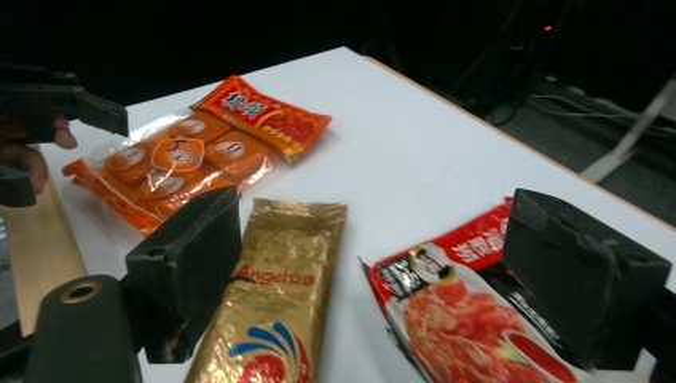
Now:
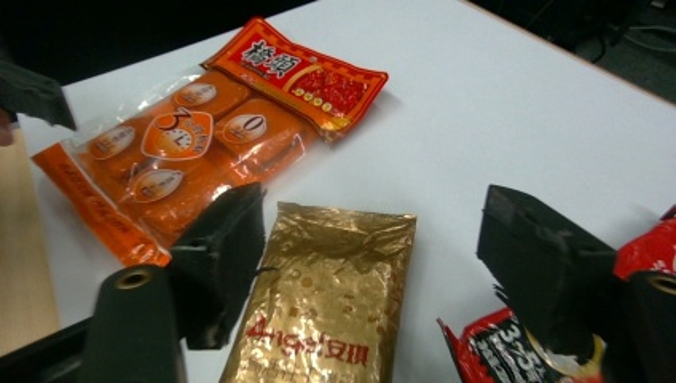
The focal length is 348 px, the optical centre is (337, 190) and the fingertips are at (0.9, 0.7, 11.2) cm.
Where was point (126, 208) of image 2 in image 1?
[142, 202]
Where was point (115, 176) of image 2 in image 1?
[129, 182]
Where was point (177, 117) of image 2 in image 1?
[177, 142]
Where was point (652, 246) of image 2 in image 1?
[490, 219]
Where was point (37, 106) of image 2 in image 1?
[107, 121]
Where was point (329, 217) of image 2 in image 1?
[289, 208]
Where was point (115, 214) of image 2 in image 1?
[132, 207]
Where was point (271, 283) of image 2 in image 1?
[251, 244]
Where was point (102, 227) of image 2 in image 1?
[125, 212]
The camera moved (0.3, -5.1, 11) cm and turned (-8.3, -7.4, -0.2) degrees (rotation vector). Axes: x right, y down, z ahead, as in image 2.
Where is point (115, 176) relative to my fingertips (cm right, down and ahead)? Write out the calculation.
In image 1: (129, 182)
Lens distortion: small
Corrected for the turn = (129, 182) rotated by (8.3, 7.4, 0.2) degrees = (184, 133)
Parallax in x = 184 - 115 = 69 px
Pixels from centre = 184 - 337 = -153 px
Depth = (focal length * move right - pixels from centre * move ahead) / parallax = (348 * 0.3 - (-153) * 11) / 69 = (104.4 - (-1683)) / 69 = 1787.4 / 69 = 25.9 cm
Right of the camera: about -16.7 cm
Down from the camera: about -1.1 cm
From the fingertips = (right, down, depth) - fingertips = (-16.7, -1.1, 25.9) - (0.9, 0.7, 11.2) = (-17.6, -1.8, 14.7) cm
Would closing now pinch that exact spot? no
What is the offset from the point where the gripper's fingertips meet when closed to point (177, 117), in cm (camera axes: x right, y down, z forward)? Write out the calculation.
In image 1: (177, 142)
Lens distortion: small
Corrected for the turn = (177, 142) rotated by (8.3, 7.4, 0.2) degrees = (225, 92)
Parallax in x = 225 - 177 = 48 px
Pixels from centre = 225 - 337 = -112 px
Depth = (focal length * move right - pixels from centre * move ahead) / parallax = (348 * 0.3 - (-112) * 11) / 48 = (104.4 - (-1232)) / 48 = 1336.4 / 48 = 27.8 cm
Right of the camera = (x - centre x) * depth / focal length = (177 - 337) * 27.8 / 348 = -12.8 cm
Down from the camera = (y - centre y) * depth / focal length = (117 - 190) * 27.8 / 348 = -5.8 cm
From the fingertips = (right, down, depth) - fingertips = (-12.8, -5.8, 27.8) - (0.9, 0.7, 11.2) = (-13.7, -6.5, 16.6) cm
Would closing now pinch that exact spot? no
